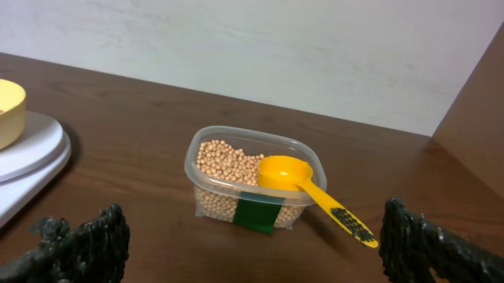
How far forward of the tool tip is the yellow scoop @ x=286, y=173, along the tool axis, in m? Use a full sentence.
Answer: To be level with the yellow scoop @ x=286, y=173, the gripper must still advance 0.177 m.
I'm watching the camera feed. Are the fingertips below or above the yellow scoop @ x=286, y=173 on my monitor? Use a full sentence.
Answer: The fingertips appear below the yellow scoop @ x=286, y=173 in the picture.
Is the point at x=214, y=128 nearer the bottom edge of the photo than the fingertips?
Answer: No.
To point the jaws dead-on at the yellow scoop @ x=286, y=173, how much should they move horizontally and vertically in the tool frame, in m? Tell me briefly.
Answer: It's 0.040 m right and 0.084 m down.
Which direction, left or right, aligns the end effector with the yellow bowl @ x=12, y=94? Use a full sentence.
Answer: To grasp the yellow bowl @ x=12, y=94, the jaws have to slide left.
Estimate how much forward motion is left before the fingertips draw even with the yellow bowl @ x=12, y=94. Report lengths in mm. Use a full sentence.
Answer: Measured along the approach axis, the fingertips are short of the yellow bowl @ x=12, y=94 by 209 mm.
